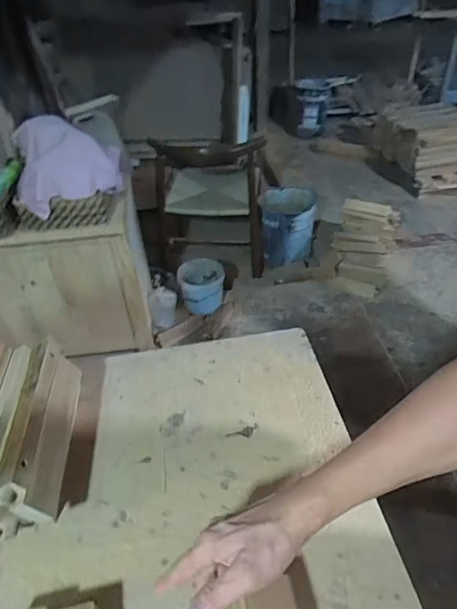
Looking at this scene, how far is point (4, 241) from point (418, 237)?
1957 millimetres

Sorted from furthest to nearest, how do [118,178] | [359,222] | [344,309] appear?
[359,222] > [344,309] > [118,178]

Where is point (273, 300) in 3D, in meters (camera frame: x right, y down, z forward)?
(0.207, -0.018, 2.099)

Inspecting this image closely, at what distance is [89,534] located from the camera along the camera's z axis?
0.53m

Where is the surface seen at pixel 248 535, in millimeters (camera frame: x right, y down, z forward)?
(17, 197, 384)

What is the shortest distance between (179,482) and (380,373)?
1.32 meters

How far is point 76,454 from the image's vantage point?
60.4cm

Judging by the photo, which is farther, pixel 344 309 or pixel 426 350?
pixel 344 309

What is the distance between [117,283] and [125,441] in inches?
44.10

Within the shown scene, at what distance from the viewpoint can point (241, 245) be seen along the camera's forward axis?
238.9 centimetres

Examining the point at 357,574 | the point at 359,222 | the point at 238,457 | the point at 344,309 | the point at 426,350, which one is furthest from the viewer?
the point at 359,222

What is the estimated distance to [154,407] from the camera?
670 mm

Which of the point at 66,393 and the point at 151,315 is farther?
the point at 151,315

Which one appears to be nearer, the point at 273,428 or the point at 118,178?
the point at 273,428

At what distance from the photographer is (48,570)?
1.650ft

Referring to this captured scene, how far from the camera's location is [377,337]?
1916mm

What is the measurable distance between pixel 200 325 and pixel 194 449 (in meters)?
1.41

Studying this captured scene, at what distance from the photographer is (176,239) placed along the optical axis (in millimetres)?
2366

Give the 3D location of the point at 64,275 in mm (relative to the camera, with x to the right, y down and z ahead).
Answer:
(-590, -106, 1640)

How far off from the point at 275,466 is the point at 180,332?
1440 mm

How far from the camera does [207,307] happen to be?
2065 millimetres

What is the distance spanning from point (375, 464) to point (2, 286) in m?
1.60

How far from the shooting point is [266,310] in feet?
6.81
